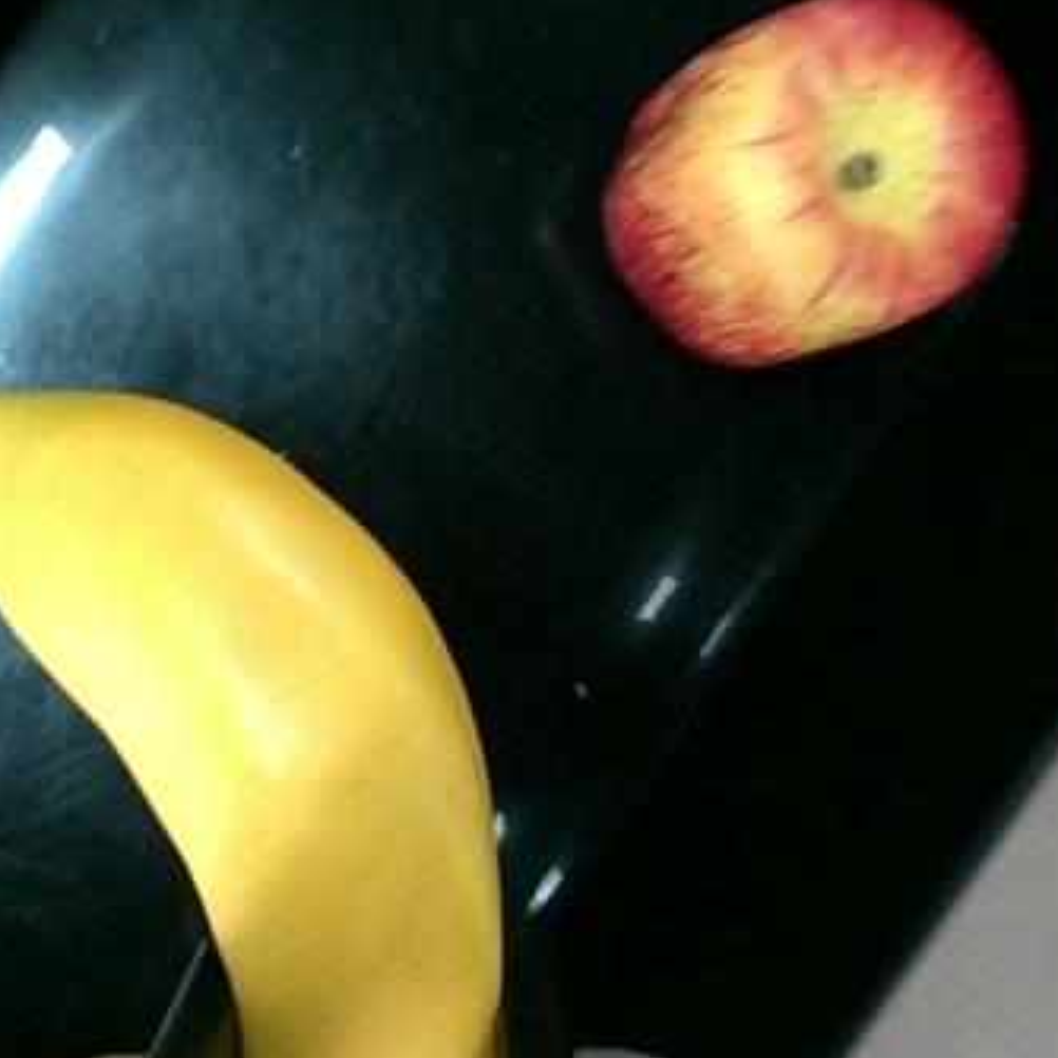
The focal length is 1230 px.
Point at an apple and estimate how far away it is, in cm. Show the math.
Location: (815, 185)
Opposite edges: (615, 265), (1012, 91)
Span in the image = sqrt((1012 - 615)^2 + (265 - 91)^2) = 433 px
Physical span ≈ 7.9 cm
Distance = focal length * physical span / span in the image = 1230 * 7.9 / 433 = 22.4 cm
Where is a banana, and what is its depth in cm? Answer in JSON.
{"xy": [261, 666], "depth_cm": 13.7}
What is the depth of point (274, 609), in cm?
13.8
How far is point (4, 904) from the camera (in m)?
0.267
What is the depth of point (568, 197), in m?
0.270
